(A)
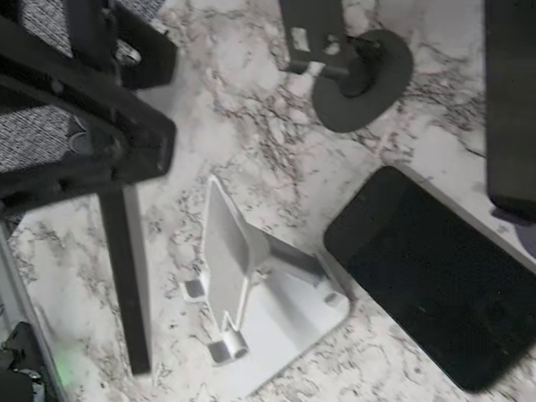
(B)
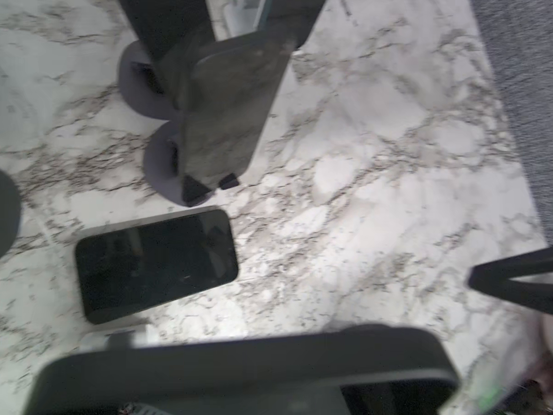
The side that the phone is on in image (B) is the left.
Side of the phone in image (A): right.
